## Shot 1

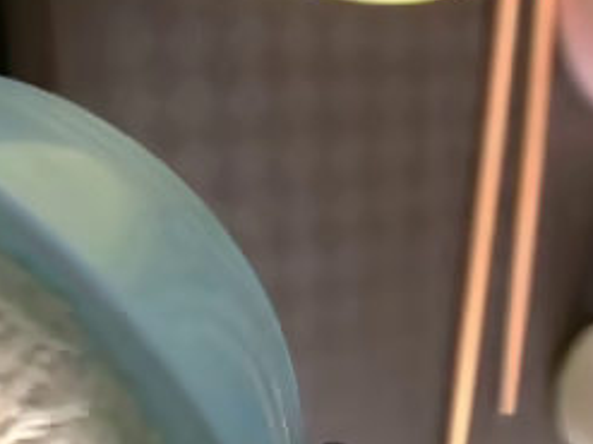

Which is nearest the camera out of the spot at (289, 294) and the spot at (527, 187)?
The spot at (289, 294).
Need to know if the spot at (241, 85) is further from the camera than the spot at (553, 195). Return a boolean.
False
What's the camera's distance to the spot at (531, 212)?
29.7 centimeters.
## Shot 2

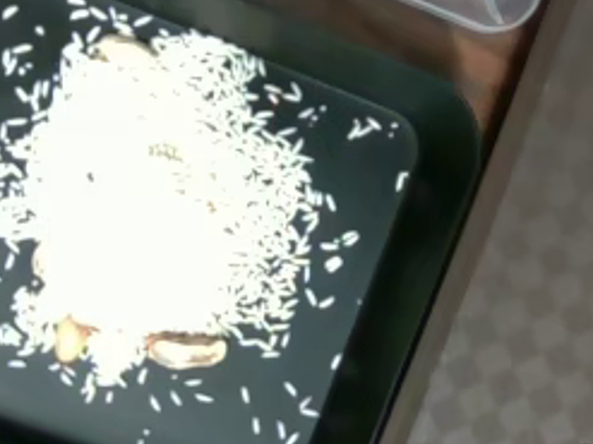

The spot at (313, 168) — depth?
29.2 centimeters.
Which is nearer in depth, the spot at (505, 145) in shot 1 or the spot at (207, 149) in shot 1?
The spot at (207, 149) in shot 1.
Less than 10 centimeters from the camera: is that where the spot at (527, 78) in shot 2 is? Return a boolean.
False
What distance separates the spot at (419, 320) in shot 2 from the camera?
27.1 centimeters.
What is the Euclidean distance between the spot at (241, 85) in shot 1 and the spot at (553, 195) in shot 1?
14.2 centimeters.
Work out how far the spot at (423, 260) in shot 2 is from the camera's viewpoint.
28.0 centimeters.
